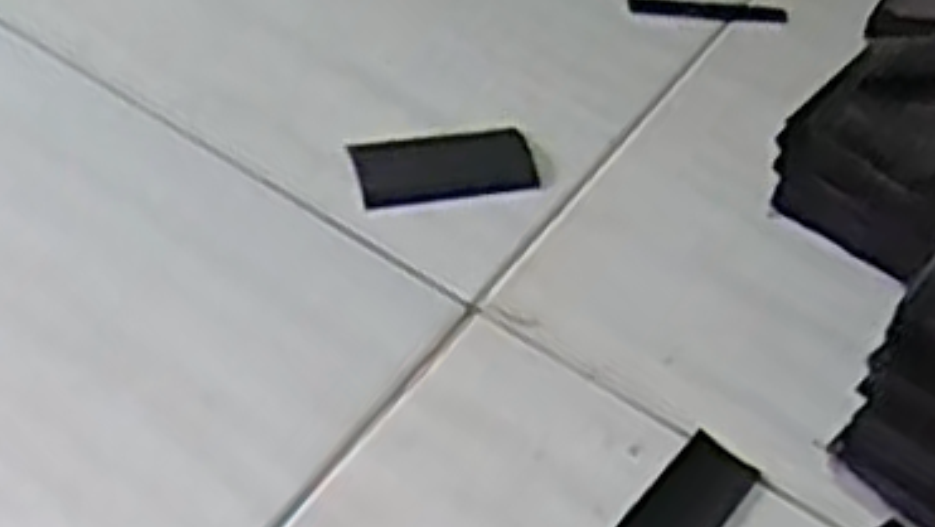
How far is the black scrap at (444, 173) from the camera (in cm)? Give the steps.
Edges: (356, 178), (535, 159)
True size: about 9.9 cm
Size in the image = sqrt((535 - 356)^2 + (178 - 159)^2) = 180 px
Focal length: about 1470 px
Depth = focal length * true size / size in the image = 1470 * 9.9 / 180 = 80.8 cm
